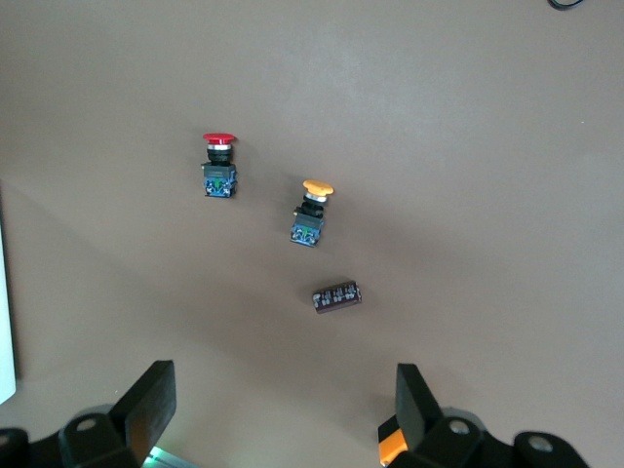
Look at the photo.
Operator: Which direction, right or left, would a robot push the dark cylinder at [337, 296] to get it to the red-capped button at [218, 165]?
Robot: left
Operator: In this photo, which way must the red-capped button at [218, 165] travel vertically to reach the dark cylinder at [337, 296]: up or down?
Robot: down
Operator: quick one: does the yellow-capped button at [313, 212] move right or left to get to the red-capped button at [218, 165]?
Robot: left
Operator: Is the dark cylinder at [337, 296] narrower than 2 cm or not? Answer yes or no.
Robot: no
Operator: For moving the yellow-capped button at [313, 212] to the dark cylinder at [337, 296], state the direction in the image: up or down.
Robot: down
